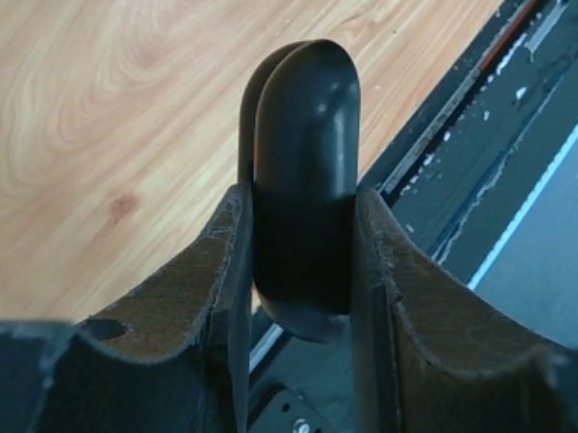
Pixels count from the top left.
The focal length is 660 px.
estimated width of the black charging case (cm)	2.2
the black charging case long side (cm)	6.3
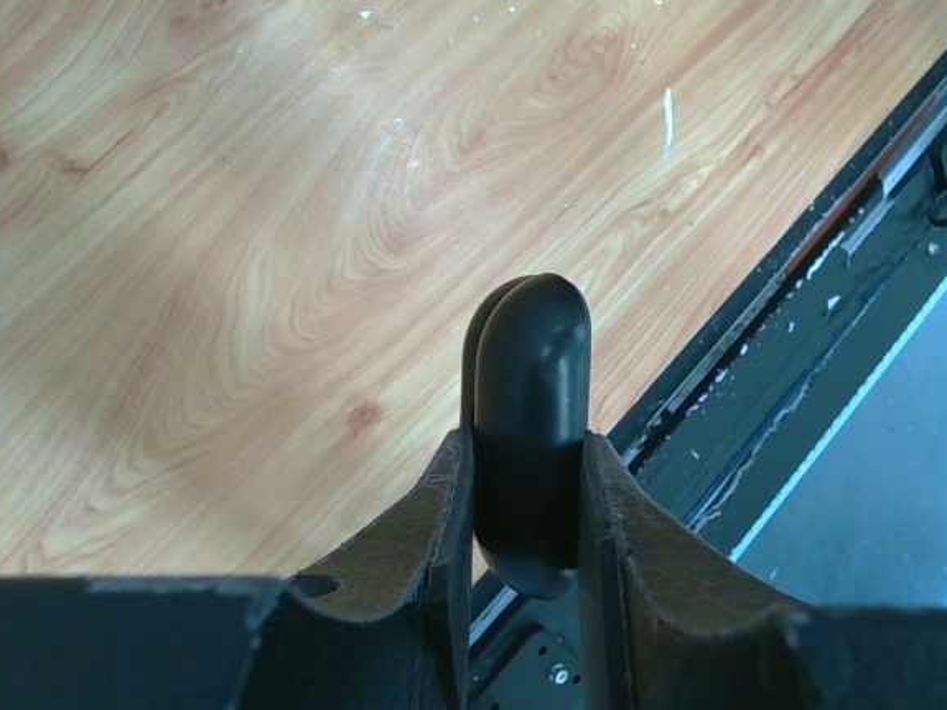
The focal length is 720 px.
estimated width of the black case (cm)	2.2
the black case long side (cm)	6.2
